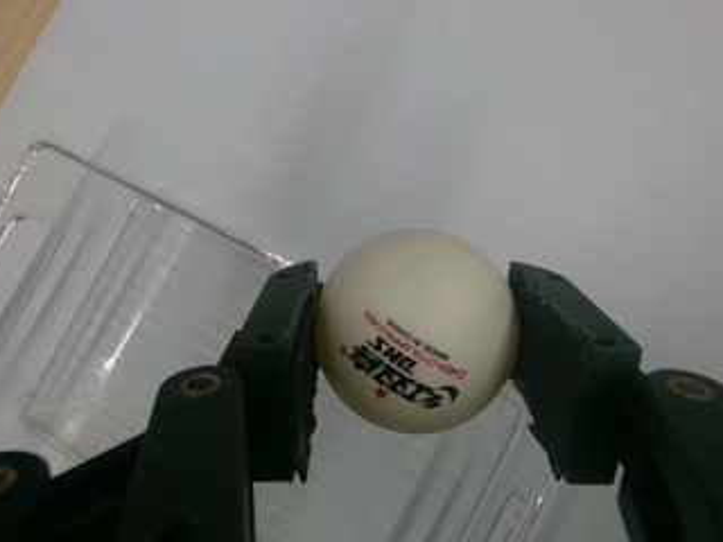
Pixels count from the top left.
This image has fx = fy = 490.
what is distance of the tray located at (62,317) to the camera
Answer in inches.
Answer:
11.9
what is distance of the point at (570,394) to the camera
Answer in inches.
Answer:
2.9
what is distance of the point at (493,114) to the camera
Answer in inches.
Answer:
10.6
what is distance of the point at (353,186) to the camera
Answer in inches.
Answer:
11.0
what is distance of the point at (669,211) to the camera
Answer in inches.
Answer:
9.7
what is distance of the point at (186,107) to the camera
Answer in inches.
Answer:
12.0
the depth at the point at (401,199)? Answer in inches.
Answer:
10.7
